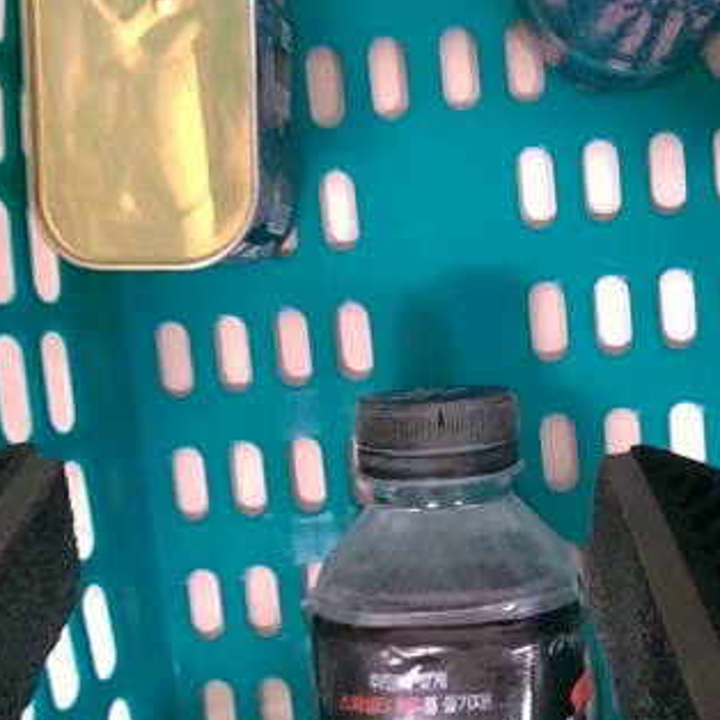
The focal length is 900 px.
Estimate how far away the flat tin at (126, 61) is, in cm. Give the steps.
Physical size ~ 6.4 cm
Opposite edges: (23, 63), (289, 58)
Size in pixels = sqrt((289 - 23)**2 + (63 - 58)**2) = 266 px
Depth = focal length * physical size / size in pixels = 900 * 6.4 / 266 = 21.7 cm
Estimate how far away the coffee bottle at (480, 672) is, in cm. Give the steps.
Physical size ~ 6.2 cm
Opposite edges: (315, 685), (587, 665)
Size in pixels = sqrt((587 - 315)**2 + (685 - 665)**2) = 273 px
Depth = focal length * physical size / size in pixels = 900 * 6.2 / 273 = 20.4 cm
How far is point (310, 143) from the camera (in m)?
0.253
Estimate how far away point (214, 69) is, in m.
0.206
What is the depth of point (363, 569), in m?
0.205
